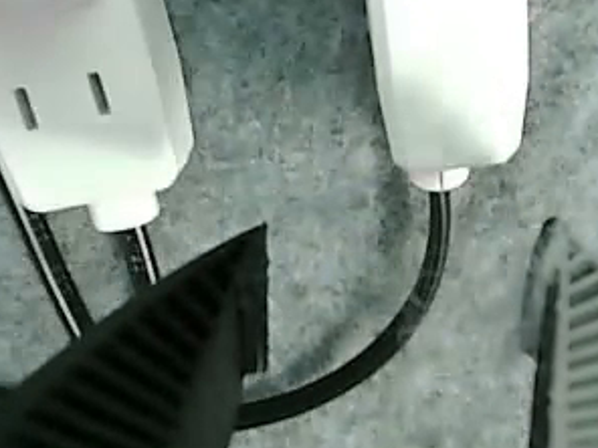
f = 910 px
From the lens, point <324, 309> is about 171 millimeters away.
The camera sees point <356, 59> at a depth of 150 millimeters.
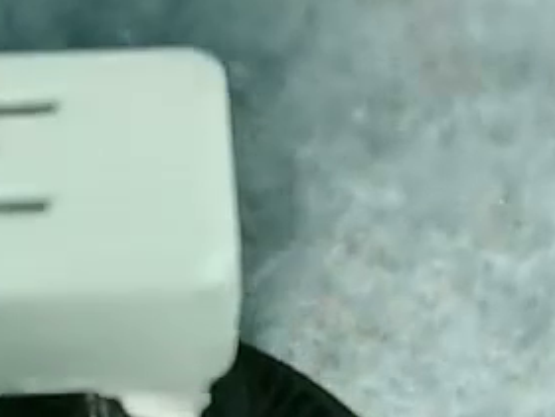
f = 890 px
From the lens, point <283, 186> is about 84 millimeters away.
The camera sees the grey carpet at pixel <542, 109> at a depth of 80 millimeters.
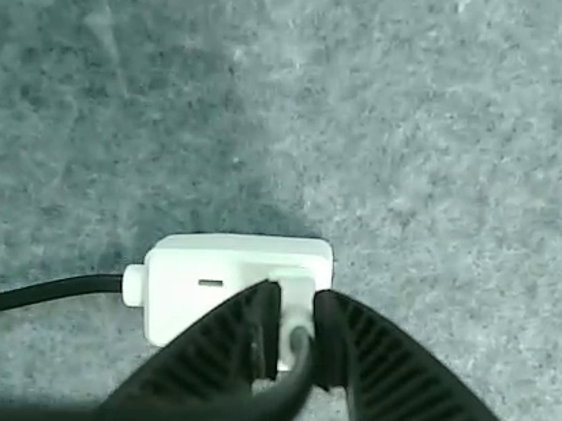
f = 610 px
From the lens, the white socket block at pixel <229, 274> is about 152 millimeters away.
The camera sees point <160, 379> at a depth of 100 millimeters.
